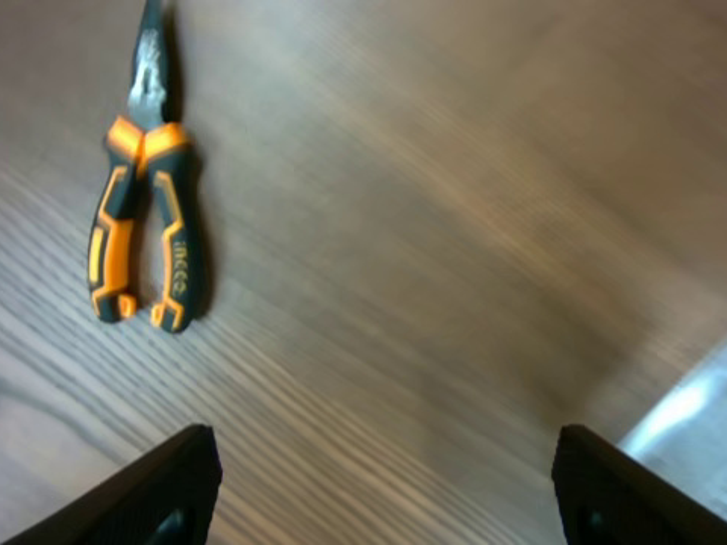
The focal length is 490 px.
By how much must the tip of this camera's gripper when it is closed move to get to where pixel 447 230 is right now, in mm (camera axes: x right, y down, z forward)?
(39, -55, 155)

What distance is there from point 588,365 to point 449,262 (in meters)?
0.092

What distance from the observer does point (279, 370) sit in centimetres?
27.4

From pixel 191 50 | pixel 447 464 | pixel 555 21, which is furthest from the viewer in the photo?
pixel 447 464

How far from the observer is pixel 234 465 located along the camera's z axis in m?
0.288

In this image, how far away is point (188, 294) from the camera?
25.0cm

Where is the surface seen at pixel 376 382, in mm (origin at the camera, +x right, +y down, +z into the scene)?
(7, 60, 269)

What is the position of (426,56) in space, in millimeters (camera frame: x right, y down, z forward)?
(31, -104, 236)

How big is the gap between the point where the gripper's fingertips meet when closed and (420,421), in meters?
0.183

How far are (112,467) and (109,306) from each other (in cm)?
11.0

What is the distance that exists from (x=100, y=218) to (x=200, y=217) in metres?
0.046

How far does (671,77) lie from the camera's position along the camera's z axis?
0.224 metres

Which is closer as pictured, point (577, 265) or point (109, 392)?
point (577, 265)

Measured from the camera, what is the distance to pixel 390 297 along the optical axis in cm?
25.9

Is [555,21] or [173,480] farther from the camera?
[555,21]

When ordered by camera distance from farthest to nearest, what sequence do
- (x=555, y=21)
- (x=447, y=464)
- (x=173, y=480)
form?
(x=447, y=464) → (x=555, y=21) → (x=173, y=480)

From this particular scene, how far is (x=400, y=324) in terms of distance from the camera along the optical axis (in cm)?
26.1

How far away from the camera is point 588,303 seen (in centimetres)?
24.7

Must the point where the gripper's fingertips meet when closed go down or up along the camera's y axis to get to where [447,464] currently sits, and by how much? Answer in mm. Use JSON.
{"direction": "down", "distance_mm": 73}

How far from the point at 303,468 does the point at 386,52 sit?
0.750 feet

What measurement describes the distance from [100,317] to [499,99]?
0.227 m

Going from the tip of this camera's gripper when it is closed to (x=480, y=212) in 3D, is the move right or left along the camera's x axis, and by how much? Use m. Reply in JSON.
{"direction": "right", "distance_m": 0.055}

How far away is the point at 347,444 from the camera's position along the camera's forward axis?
277 mm

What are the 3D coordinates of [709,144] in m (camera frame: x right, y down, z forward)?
(0.167, -0.062, 0.227)

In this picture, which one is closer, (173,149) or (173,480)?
(173,480)

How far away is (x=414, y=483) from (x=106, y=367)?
18.7cm

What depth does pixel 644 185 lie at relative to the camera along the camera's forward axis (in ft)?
0.767
